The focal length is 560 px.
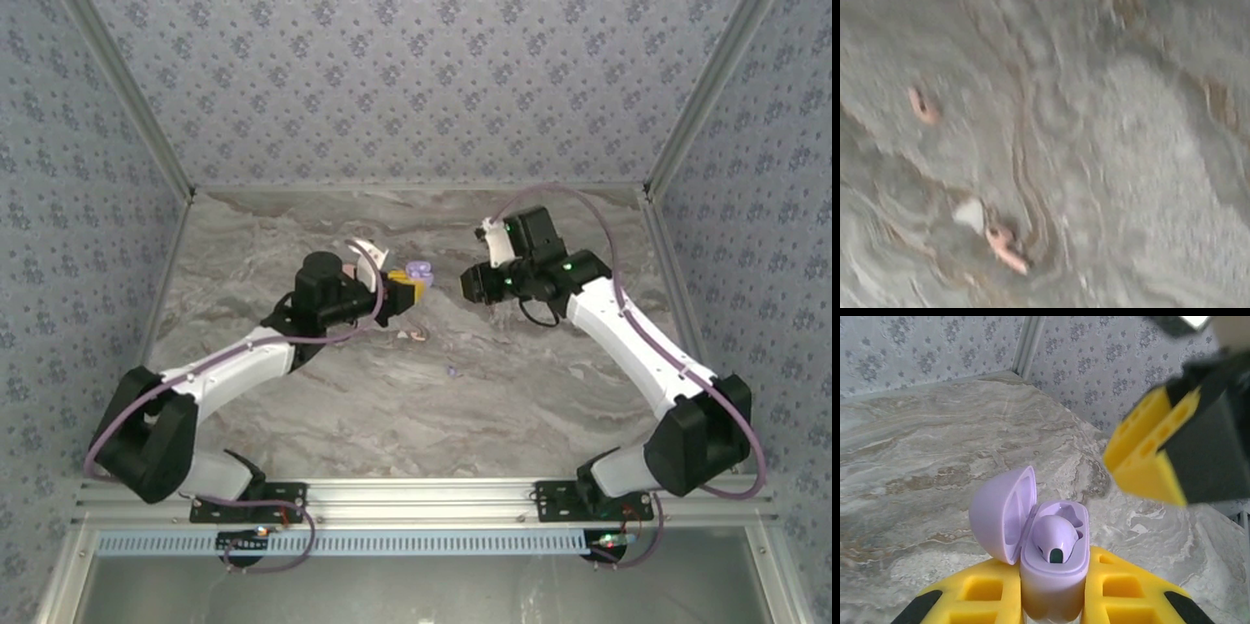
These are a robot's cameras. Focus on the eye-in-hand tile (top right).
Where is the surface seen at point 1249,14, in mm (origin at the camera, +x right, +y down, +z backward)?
(111, -75, -303)

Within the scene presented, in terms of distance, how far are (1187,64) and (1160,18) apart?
0.032 metres

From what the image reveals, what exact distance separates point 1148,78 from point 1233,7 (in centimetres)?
6.0

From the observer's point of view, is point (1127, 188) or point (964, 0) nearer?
point (1127, 188)

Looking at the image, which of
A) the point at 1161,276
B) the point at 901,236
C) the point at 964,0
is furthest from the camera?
the point at 964,0

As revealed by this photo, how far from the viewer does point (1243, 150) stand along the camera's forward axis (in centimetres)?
28.6

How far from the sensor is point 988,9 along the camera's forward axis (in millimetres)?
357

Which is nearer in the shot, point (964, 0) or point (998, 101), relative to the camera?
point (998, 101)

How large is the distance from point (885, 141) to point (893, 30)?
0.078 m

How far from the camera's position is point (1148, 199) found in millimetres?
296

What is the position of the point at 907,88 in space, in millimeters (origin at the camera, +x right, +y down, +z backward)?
(-90, -42, -361)

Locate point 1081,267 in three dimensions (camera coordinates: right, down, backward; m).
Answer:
(0.020, 0.061, -0.298)

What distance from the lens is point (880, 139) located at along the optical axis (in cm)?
35.8

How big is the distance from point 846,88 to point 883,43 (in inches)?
1.57

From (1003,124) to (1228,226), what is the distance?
14.0 cm

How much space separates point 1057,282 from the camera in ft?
0.983

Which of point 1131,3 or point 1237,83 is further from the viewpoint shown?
point 1131,3

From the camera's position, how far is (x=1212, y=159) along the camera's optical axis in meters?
0.290

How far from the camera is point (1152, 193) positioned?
29.6 centimetres

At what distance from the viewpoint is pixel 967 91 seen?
34.7 cm

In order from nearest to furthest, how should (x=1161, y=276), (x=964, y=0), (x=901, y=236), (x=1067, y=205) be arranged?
1. (x=1161, y=276)
2. (x=1067, y=205)
3. (x=901, y=236)
4. (x=964, y=0)

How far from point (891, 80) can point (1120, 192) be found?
0.171 meters

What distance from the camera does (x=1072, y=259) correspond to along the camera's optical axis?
301mm
